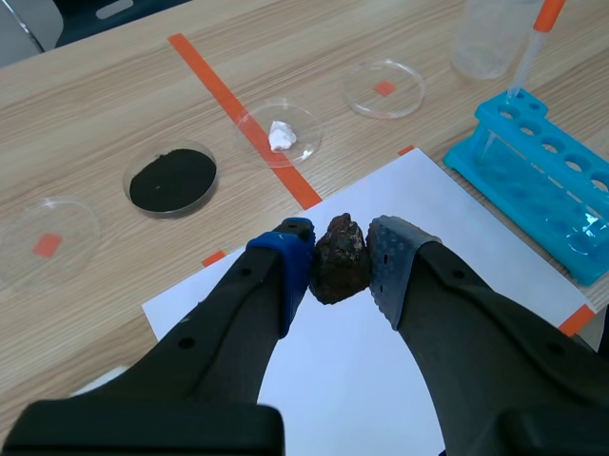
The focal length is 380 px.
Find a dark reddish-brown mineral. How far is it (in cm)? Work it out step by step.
Position in the image: (340, 259)
Opposite edges: (327, 231), (347, 297)
Size in pixels = √((347 - 327)² + (297 - 231)²) = 69 px
Real size ≈ 2.6 cm
Depth = focal length · real size / size in pixels = 380 · 2.6 / 69 = 14.3 cm
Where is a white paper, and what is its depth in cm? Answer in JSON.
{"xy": [333, 381], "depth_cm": 26.8}
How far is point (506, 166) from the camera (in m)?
0.344
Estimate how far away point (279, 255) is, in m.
0.112
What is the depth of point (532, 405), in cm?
7.1
